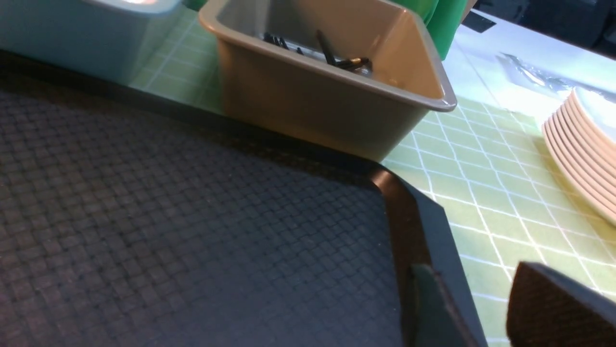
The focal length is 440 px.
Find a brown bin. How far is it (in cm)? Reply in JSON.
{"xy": [312, 96], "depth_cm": 37.4}
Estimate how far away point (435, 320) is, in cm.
8.5
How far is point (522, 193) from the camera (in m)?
0.450
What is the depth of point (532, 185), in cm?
47.1
